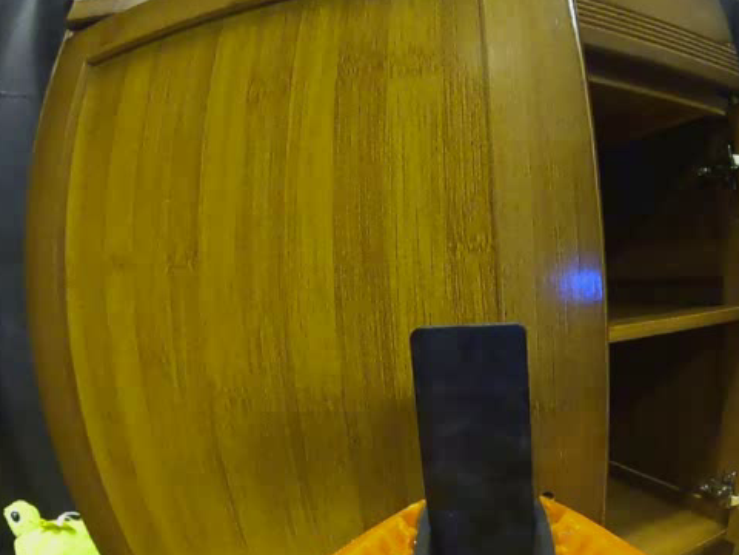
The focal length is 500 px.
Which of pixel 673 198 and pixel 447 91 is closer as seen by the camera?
pixel 447 91

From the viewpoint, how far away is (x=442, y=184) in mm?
158

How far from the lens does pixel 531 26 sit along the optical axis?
0.494 ft

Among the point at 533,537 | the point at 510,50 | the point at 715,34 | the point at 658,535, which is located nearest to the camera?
the point at 533,537

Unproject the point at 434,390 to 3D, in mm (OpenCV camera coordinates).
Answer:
(15, 31, 116)

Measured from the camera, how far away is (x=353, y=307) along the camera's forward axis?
0.521 ft

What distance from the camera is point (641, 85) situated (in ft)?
1.070

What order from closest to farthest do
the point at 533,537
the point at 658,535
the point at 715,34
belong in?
1. the point at 533,537
2. the point at 715,34
3. the point at 658,535

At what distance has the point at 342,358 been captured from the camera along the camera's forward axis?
0.515 feet

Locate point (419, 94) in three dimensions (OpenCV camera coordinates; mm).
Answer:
(15, -72, 160)

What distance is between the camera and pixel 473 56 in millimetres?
157

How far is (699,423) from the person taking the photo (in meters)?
0.429

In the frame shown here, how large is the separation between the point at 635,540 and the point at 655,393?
0.207 meters

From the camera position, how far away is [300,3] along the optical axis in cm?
16.7

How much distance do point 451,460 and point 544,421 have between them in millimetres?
47

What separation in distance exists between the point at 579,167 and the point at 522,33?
6.1cm

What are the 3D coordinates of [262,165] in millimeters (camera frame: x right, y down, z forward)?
(-38, -43, 165)

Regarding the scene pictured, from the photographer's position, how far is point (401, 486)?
0.154 m

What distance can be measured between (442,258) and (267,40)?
11.7 centimetres

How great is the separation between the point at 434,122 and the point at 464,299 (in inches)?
2.71

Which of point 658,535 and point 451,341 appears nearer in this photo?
point 451,341

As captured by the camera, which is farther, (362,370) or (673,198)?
(673,198)

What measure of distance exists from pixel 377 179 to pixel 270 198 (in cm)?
3.7
